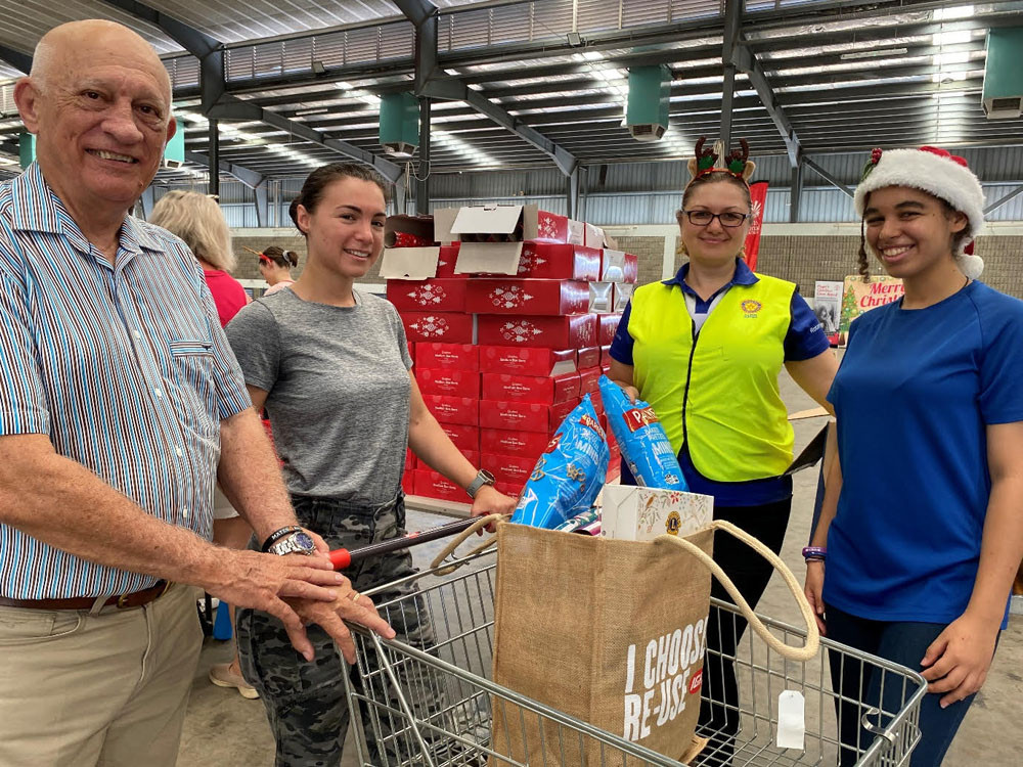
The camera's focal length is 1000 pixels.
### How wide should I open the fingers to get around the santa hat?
Something like 26 centimetres.

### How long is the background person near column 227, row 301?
Somewhere around 173 centimetres.

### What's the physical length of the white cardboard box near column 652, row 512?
18 centimetres or so.

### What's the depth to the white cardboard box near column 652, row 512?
159 centimetres, roughly.

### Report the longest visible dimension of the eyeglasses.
I make the eyeglasses about 15 centimetres.

